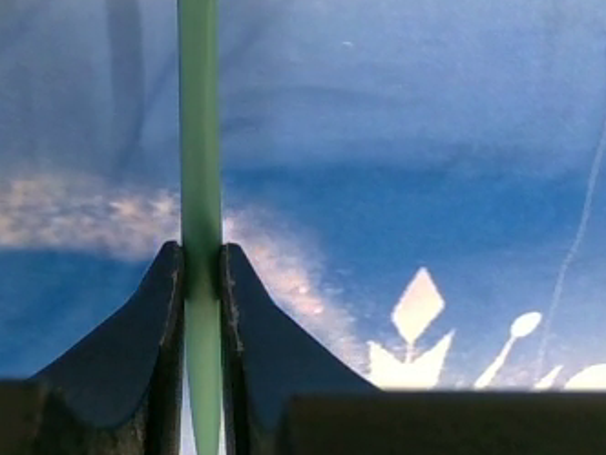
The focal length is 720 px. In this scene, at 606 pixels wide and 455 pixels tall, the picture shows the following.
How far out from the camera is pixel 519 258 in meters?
0.226

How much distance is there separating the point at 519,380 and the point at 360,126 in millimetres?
118

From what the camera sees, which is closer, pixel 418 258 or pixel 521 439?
pixel 521 439

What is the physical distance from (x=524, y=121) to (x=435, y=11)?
4.4cm

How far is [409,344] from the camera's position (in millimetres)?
231

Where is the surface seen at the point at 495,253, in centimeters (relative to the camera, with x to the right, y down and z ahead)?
(5.7, 0.7, 22.2)

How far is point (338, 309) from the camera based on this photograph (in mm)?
215

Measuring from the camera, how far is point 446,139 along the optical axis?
19.6 centimetres

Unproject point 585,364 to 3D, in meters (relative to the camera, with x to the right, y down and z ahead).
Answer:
(0.095, 0.046, 0.261)

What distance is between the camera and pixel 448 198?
0.206 m

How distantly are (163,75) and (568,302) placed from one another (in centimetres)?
15.4

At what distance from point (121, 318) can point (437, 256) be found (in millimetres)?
132

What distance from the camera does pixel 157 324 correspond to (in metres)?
0.099

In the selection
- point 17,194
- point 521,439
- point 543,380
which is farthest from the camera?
point 543,380

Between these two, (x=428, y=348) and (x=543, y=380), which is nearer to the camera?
(x=428, y=348)

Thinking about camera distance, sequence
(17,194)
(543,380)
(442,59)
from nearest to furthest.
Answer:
(17,194) < (442,59) < (543,380)

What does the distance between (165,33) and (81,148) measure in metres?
0.033

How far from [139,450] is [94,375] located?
0.055ft

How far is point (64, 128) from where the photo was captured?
158 millimetres

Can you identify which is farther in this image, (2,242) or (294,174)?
(294,174)

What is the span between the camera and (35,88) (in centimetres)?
15.1

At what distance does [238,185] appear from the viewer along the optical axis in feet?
0.601

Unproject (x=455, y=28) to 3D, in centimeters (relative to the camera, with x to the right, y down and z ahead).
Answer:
(3.8, -5.0, 18.0)
